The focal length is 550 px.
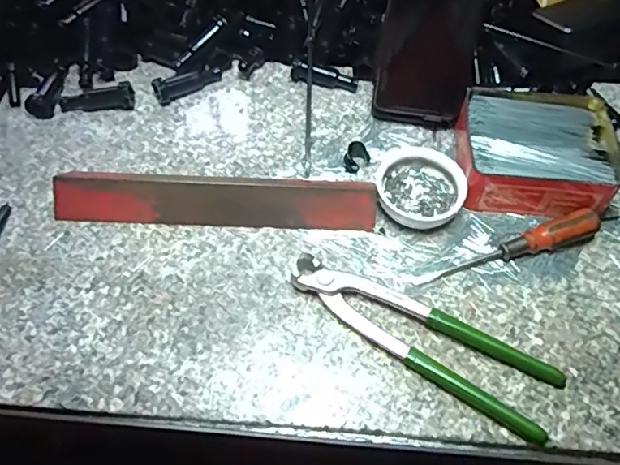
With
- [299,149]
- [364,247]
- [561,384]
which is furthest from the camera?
[299,149]

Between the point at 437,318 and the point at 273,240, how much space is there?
0.142m

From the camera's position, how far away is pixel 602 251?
447 millimetres

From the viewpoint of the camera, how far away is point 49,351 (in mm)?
400

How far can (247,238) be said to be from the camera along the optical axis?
0.452 metres

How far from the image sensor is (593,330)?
1.350ft

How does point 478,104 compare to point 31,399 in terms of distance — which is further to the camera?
point 478,104

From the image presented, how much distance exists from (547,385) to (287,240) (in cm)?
21.7

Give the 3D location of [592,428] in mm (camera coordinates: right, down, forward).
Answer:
(187, 129, 374)

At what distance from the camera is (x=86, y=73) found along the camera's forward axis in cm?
54.3

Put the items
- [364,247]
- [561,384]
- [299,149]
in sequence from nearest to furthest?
[561,384]
[364,247]
[299,149]

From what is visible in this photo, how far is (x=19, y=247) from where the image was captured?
44.8 centimetres

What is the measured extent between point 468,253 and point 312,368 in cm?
15.5

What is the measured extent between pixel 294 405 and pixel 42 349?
0.606 ft

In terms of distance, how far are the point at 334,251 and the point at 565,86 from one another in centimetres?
28.9

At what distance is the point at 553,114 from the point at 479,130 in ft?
0.237

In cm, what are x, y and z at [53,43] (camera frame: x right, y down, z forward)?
(-26.1, -19.2, 54.8)

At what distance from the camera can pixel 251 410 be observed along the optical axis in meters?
0.382

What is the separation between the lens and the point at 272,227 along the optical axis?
0.454 metres

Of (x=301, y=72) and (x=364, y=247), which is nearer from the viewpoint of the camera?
(x=364, y=247)

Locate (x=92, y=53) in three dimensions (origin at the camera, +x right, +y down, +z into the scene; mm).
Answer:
(-215, -178, 534)

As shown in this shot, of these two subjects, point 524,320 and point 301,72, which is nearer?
point 524,320

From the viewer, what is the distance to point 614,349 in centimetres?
40.4
